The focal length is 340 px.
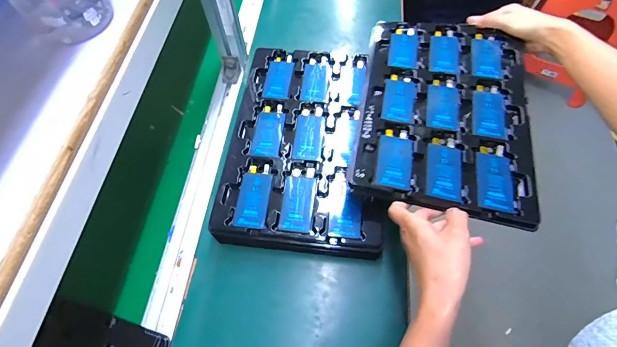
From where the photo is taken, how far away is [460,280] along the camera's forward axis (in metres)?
0.302

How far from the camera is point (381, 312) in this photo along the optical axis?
1.446 ft

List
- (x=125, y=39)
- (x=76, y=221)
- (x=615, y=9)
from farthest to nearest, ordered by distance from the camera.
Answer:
(x=615, y=9)
(x=125, y=39)
(x=76, y=221)

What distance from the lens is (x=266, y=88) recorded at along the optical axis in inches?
21.70

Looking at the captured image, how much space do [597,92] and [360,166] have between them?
33.9 cm

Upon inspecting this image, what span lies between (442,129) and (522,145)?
98mm

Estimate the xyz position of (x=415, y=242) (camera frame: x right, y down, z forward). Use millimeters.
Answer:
(107, 69, 336)

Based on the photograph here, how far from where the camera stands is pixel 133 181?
557mm

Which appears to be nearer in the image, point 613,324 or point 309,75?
point 613,324

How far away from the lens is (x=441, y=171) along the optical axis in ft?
1.378

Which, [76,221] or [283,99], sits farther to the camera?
[283,99]

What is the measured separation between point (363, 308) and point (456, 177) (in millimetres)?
207

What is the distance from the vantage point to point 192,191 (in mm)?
519

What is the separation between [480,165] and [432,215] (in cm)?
10.0

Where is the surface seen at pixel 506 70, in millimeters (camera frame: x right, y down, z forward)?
(296, -154, 500)

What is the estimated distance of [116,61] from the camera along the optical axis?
34.3 cm

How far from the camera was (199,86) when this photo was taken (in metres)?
0.607

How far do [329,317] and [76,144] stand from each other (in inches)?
13.47

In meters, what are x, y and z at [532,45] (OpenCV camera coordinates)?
(0.342, -0.196, 0.514)

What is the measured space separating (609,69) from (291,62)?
447mm

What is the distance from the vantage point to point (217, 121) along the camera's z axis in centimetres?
58.4

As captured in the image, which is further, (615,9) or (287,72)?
(615,9)

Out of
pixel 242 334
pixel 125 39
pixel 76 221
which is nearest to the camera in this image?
pixel 76 221
